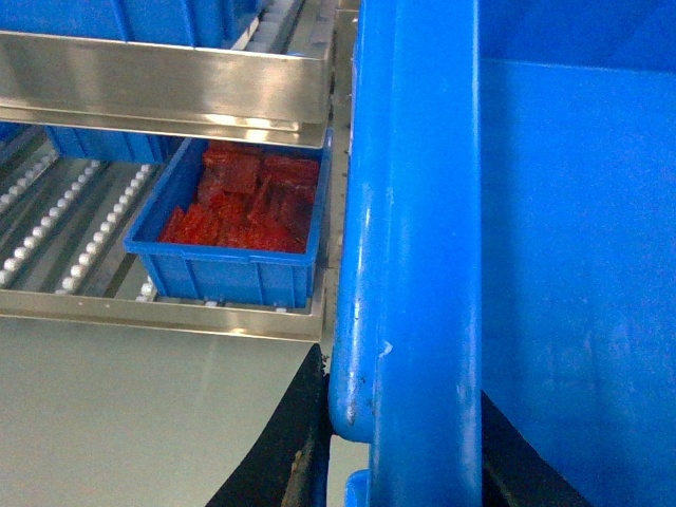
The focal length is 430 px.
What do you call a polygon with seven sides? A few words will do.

A heptagon

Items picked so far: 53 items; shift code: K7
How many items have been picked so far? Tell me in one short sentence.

So far, 53 items have been picked.

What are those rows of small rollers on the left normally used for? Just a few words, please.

Sliding things along easily

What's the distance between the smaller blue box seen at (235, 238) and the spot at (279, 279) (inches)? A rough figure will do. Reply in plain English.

My estimate is 7 inches.

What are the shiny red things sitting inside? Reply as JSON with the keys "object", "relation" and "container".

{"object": "shiny red things", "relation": "in", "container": "blue bin"}

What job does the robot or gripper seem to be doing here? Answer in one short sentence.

It seems to be handling items or bins at a sorting or packing station.

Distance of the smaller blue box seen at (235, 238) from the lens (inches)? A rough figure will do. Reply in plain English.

Its depth is about 37 inches.

